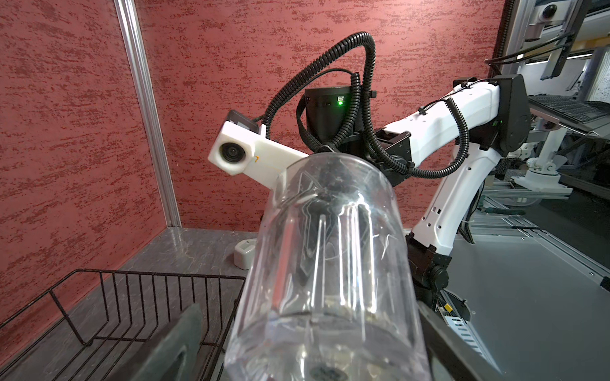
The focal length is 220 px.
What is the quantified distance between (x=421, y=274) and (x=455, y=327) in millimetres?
149

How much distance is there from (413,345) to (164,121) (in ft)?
2.835

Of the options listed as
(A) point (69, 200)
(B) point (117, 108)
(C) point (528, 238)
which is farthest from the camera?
(C) point (528, 238)

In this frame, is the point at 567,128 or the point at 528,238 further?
the point at 528,238

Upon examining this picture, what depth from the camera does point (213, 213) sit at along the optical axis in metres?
0.837

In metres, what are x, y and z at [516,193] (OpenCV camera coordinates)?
(0.967, 0.012, 1.023)

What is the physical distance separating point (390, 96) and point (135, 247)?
2.886 feet

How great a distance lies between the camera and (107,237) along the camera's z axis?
1.960 ft

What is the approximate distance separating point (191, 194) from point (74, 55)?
451mm

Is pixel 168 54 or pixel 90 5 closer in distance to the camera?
pixel 90 5

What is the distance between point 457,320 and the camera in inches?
18.29

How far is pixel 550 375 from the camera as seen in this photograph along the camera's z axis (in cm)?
37.5

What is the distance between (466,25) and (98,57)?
3.094 ft

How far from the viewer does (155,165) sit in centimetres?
75.6

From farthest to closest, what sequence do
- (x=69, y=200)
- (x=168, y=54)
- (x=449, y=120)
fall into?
(x=168, y=54) > (x=69, y=200) > (x=449, y=120)

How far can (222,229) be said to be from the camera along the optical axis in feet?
2.817

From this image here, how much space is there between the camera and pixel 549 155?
98.9 centimetres

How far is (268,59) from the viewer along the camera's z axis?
0.643m

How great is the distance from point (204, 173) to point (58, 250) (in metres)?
0.394

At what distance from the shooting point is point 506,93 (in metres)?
0.331

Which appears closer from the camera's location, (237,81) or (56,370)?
(56,370)

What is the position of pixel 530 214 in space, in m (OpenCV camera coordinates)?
(0.875, 0.087, 0.870)

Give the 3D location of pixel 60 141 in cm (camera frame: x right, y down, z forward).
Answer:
(-52.8, -10.0, 47.9)
